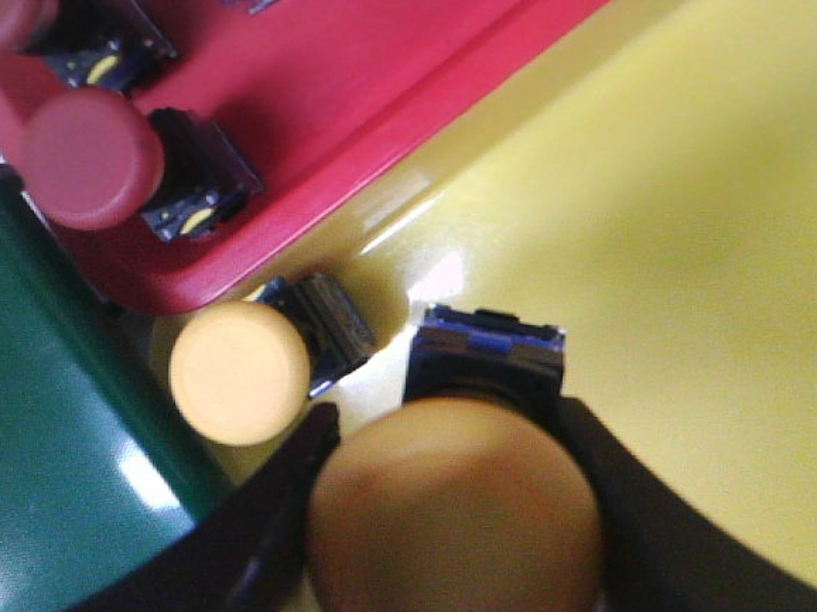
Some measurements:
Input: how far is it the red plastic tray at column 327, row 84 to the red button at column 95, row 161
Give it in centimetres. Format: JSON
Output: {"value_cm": 9.4}
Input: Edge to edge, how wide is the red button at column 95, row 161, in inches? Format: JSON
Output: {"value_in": 1.5}
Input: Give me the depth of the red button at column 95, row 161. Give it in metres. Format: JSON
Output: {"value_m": 0.189}
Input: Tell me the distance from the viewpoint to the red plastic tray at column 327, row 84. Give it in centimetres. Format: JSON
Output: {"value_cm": 25.8}
